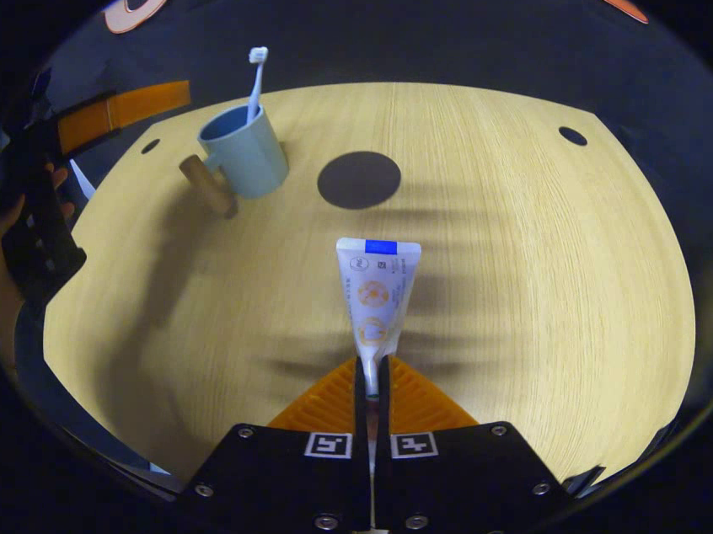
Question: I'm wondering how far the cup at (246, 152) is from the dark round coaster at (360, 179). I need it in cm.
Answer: Looks like 13.4 cm.

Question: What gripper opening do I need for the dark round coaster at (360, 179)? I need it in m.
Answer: My estimate is 0.098 m.

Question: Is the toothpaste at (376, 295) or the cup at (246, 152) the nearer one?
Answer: The closer one is the toothpaste.

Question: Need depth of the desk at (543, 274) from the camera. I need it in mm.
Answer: Estimated at 219 mm.

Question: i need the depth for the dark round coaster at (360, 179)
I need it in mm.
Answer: Its depth is about 305 mm.

